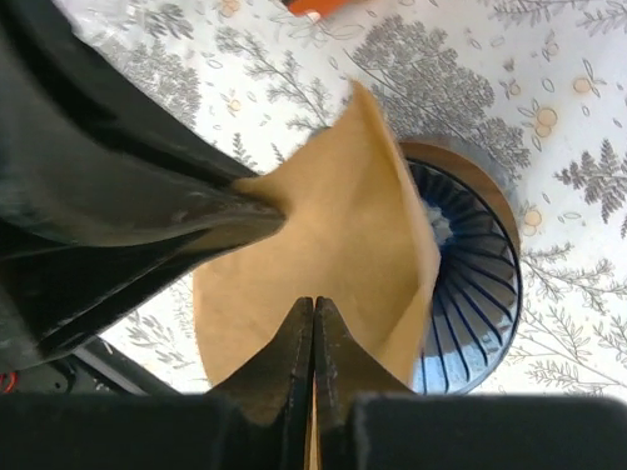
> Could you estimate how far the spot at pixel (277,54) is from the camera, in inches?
The camera is 13.1 in from the spot at pixel (277,54).
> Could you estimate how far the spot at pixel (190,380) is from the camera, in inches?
The camera is 16.3 in from the spot at pixel (190,380).
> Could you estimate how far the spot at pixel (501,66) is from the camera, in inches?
The camera is 11.4 in from the spot at pixel (501,66).
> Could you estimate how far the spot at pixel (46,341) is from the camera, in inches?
The camera is 4.3 in from the spot at pixel (46,341).
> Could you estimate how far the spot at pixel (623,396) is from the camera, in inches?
The camera is 11.9 in from the spot at pixel (623,396).
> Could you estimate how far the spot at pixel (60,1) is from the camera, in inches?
The camera is 14.9 in from the spot at pixel (60,1).
